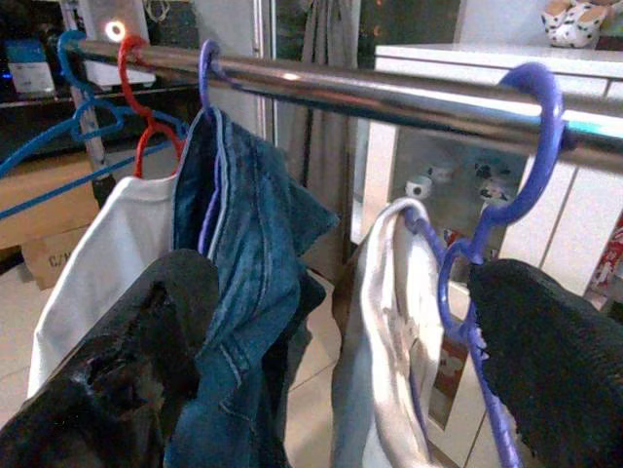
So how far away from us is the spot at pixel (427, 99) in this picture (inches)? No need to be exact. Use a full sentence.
The spot at pixel (427, 99) lies at roughly 6 inches from the camera.

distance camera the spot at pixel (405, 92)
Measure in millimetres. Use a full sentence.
From the viewpoint of this photo, the spot at pixel (405, 92) is 152 millimetres away.

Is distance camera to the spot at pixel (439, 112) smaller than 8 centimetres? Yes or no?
No

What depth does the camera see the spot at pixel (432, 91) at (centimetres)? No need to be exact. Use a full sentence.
The estimated depth of the spot at pixel (432, 91) from the camera is 15 centimetres.

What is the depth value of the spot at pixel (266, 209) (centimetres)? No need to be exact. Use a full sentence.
The camera sees the spot at pixel (266, 209) at a depth of 25 centimetres.

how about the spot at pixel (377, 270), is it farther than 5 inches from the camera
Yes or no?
Yes

